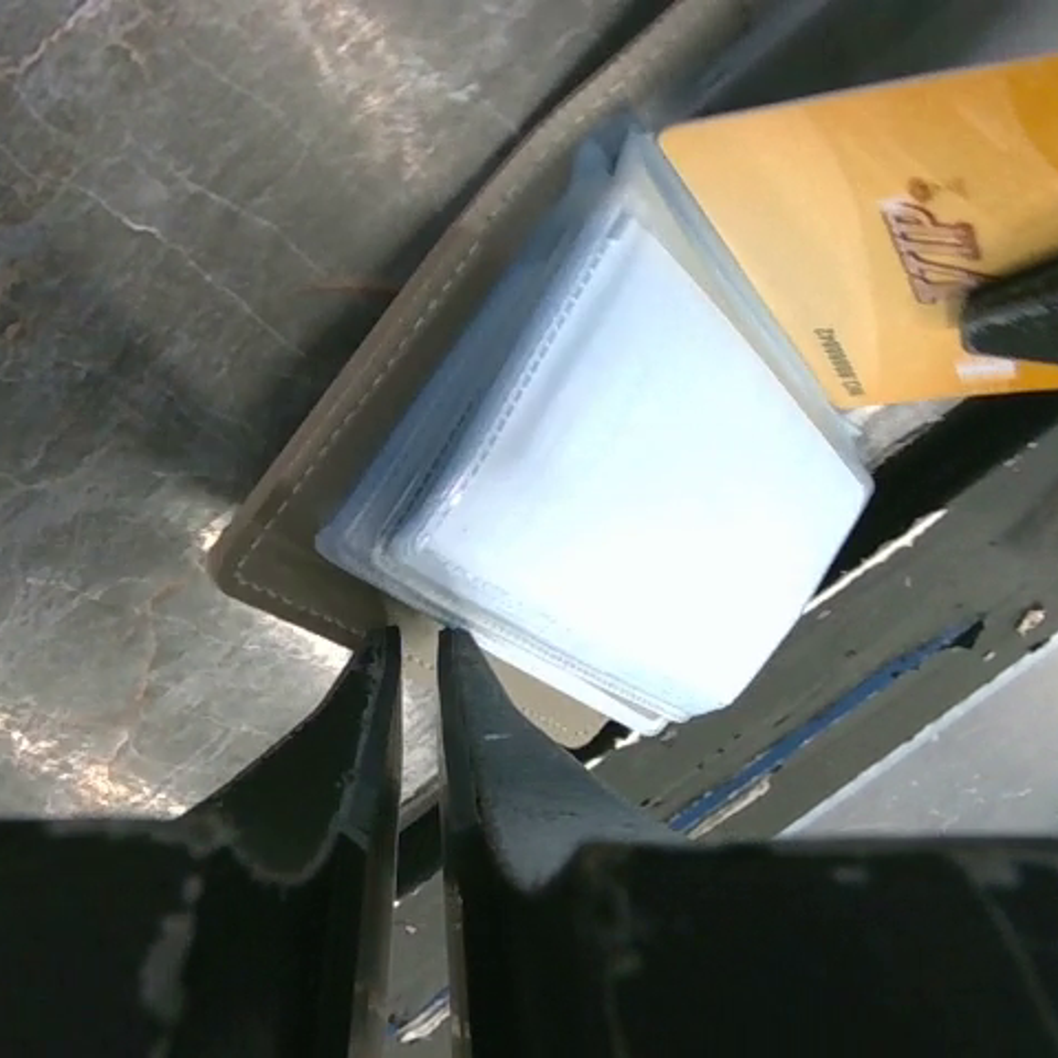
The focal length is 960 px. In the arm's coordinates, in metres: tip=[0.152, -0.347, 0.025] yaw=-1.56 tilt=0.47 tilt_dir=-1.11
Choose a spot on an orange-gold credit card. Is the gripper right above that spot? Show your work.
Orange-gold credit card: at (887, 192)
Where the gripper would land: (393, 609)
Error right in the image ≈ 0.061 m
Error up in the image ≈ 0.066 m
Image right, in the arm's axes = (cos(yaw), sin(yaw)) = (cos(-1.56), sin(-1.56)) = (0.011, -1.000)
Image up, in the arm's axes = (-sin(yaw), cos(yaw)) = (1.000, 0.011)
Move = error right * image right + error up * image up = 0.061 * (0.011, -1.000) + 0.066 * (1.000, 0.011) = (0.067, -0.060) m
Target = tip + move = (0.152, -0.347) + (0.067, -0.060) = (0.219, -0.407) m
Length of the move = sqrt(0.067^2 + (-0.060)^2) = 0.090 m
Lined up (within 0.02 m)? 0.090 >= 0.02, so no
